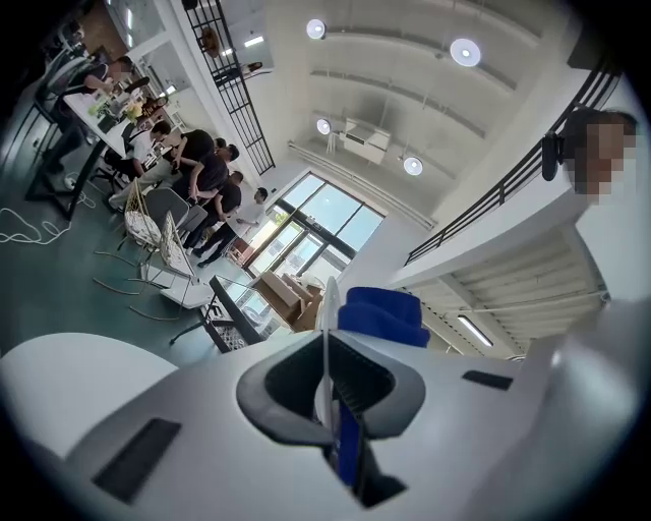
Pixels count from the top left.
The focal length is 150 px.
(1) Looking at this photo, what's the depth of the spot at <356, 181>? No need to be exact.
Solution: 4.8 m
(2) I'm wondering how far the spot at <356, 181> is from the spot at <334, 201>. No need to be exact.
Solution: 1.0 m
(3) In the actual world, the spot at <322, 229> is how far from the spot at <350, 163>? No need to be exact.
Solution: 2.7 m
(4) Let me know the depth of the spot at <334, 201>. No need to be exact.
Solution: 5.3 m
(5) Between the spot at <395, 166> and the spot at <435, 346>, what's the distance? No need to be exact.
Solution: 5.9 m
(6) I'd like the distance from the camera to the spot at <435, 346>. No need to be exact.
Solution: 3.5 m
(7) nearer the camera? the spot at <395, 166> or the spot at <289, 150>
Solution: the spot at <395, 166>
